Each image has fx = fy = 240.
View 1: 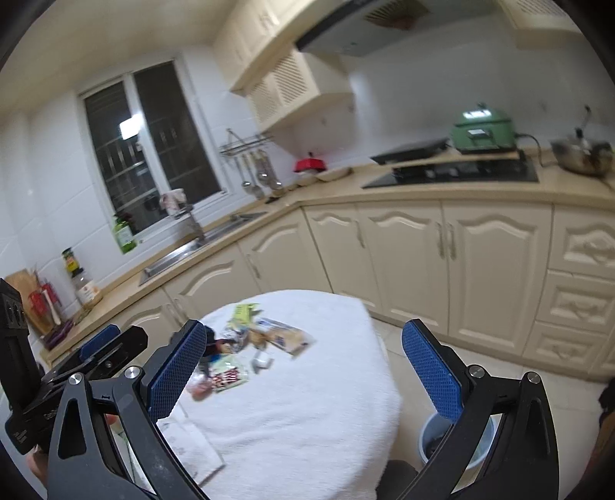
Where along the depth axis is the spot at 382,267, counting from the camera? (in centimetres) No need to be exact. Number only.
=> 101
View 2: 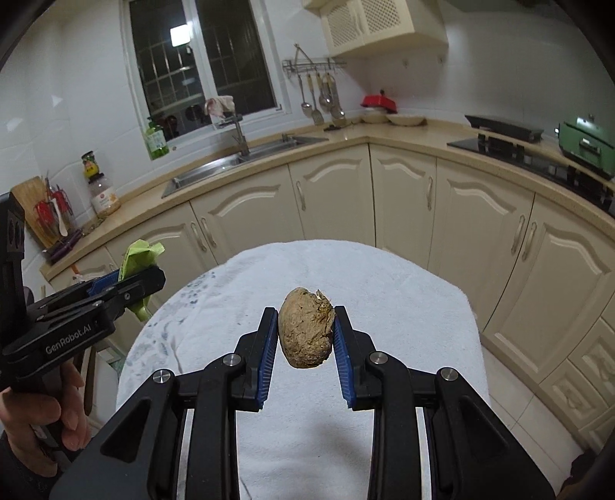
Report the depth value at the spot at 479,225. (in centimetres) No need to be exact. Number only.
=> 62
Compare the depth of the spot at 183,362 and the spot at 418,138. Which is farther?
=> spot at 418,138
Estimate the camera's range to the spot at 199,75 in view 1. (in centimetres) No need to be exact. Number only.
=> 126
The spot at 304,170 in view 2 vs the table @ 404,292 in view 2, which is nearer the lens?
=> table @ 404,292 in view 2
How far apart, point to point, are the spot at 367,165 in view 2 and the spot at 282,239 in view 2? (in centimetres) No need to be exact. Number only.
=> 52
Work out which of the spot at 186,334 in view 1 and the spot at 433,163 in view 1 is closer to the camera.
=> spot at 186,334 in view 1
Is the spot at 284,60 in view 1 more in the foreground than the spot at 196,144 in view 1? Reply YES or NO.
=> YES.
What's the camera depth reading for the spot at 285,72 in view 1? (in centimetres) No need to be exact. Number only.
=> 109
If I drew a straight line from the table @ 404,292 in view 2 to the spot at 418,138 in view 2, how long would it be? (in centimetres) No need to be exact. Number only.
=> 77
